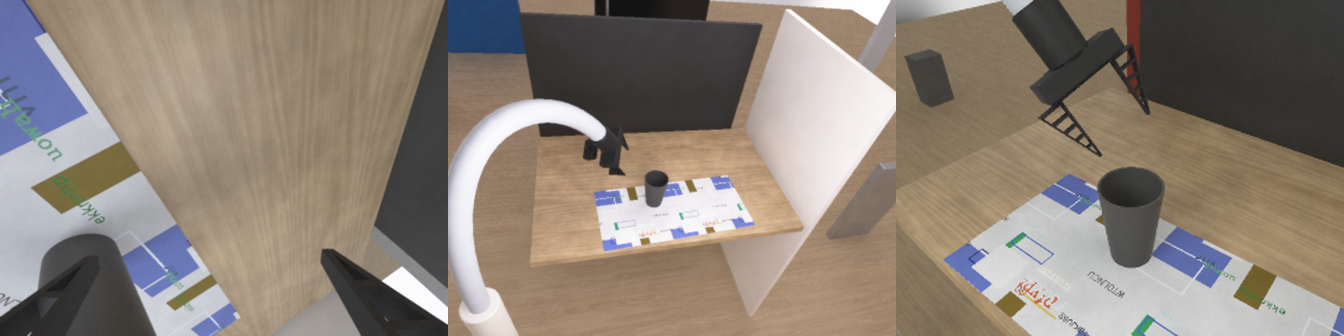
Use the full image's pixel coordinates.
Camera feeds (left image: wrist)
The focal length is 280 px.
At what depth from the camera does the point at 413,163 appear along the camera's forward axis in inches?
21.13

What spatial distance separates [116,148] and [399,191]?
60.8cm

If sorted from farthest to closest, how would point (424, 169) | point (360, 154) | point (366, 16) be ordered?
1. point (424, 169)
2. point (360, 154)
3. point (366, 16)

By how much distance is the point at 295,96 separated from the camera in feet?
0.79

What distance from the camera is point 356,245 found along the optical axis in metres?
0.54

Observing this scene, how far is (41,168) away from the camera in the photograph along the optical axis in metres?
0.17

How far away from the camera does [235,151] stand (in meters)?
0.24

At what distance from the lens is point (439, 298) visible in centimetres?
213.0

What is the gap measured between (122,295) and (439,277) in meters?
0.70

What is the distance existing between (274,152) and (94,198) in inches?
6.26

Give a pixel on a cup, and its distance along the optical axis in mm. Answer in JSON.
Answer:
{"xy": [108, 292], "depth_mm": 179}

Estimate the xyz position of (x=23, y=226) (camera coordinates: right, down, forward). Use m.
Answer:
(-0.133, 0.039, 0.190)

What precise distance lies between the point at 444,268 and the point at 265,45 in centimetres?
65.2

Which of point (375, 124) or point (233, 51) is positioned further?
point (375, 124)

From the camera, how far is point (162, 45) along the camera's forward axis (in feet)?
0.54

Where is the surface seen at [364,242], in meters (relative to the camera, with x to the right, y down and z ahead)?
(0.271, 0.144, 0.549)

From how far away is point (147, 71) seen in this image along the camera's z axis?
0.559 feet

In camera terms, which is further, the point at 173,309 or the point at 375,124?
the point at 173,309
